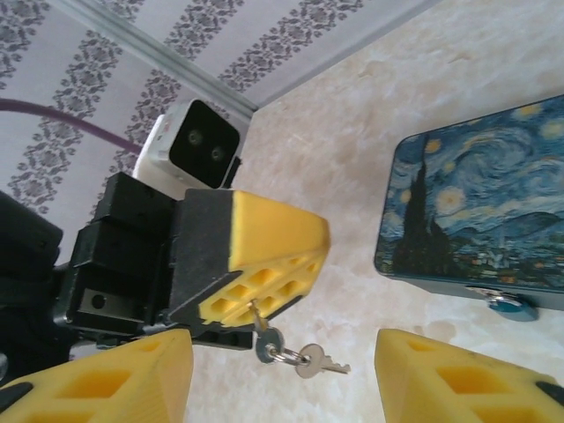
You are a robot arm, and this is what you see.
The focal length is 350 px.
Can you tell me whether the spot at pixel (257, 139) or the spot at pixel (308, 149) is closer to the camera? spot at pixel (308, 149)
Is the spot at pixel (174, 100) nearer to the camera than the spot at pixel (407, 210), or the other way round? spot at pixel (407, 210)
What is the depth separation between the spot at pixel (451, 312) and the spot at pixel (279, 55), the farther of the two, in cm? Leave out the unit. 39.2
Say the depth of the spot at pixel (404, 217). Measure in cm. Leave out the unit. 28.5
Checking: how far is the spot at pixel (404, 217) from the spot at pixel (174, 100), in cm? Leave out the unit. 66.3
